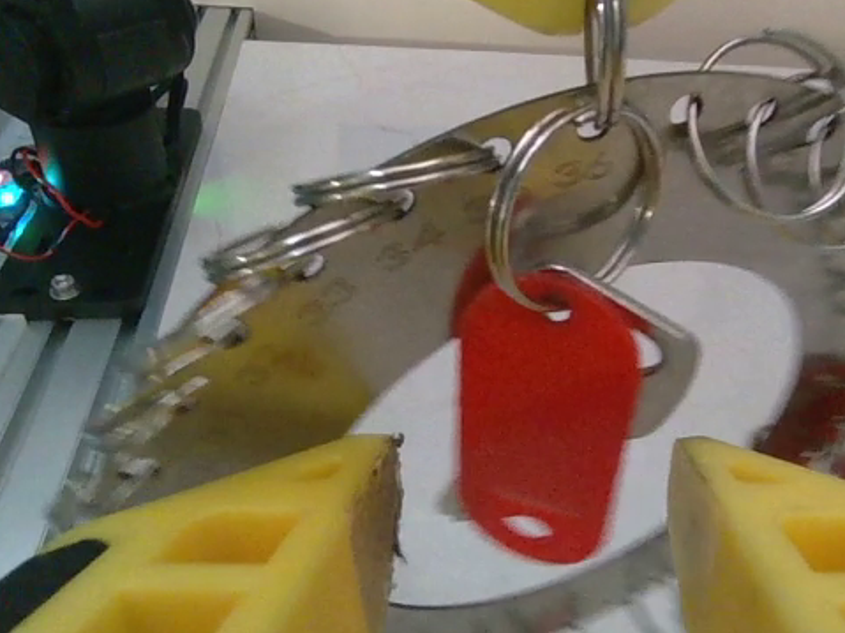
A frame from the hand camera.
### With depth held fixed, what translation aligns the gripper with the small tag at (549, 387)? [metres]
It needs 0.002m right and 0.009m up.

